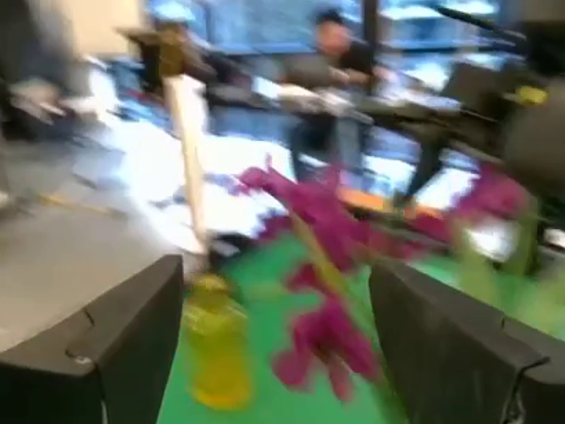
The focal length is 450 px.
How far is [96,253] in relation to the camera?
9.180 ft

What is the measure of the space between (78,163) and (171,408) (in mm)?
4338

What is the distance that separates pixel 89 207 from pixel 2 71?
1.454 metres

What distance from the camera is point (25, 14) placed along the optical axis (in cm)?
362.6

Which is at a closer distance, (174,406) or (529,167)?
(529,167)

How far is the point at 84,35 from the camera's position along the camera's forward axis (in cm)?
388.4

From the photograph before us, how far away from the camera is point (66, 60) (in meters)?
3.971

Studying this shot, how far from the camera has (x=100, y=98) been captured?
4.132 meters

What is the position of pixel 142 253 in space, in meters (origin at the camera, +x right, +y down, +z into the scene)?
(-0.886, 0.263, 2.754)

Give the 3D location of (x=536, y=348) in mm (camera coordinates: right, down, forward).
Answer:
(35, 19, 67)

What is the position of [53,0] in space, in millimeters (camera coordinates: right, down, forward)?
(-2066, -1907, 3778)

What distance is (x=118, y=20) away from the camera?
375.6cm

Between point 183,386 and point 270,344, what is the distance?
0.386ft

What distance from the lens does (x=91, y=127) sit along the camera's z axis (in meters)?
4.257

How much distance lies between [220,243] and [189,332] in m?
0.348

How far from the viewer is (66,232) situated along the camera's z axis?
3.106 metres

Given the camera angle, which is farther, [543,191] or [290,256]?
[290,256]

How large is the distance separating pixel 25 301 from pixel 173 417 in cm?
232.0

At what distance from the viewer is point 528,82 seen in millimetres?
377

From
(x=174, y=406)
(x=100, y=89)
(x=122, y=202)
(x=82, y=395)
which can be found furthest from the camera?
(x=100, y=89)

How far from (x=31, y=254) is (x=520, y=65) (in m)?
3.121

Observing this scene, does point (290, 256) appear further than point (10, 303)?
No

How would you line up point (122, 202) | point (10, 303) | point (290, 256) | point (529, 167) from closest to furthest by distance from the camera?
point (529, 167), point (290, 256), point (10, 303), point (122, 202)
